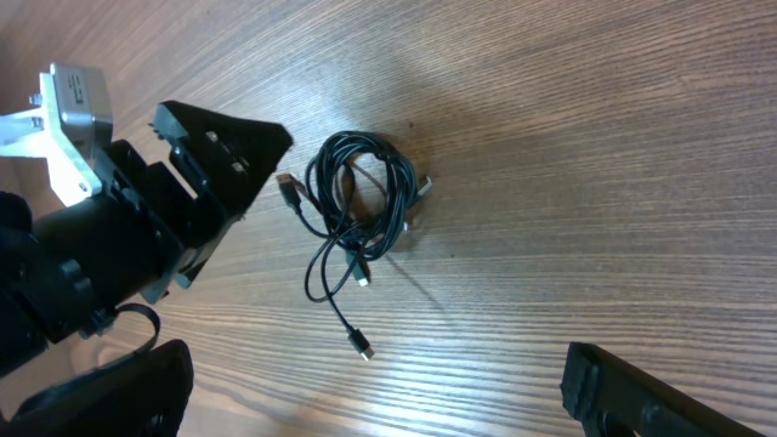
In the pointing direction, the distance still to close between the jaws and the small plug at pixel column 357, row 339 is 21.3cm.
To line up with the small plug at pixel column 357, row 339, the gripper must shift left.
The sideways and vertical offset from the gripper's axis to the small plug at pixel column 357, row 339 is 2.6cm to the left and 18.2cm down.
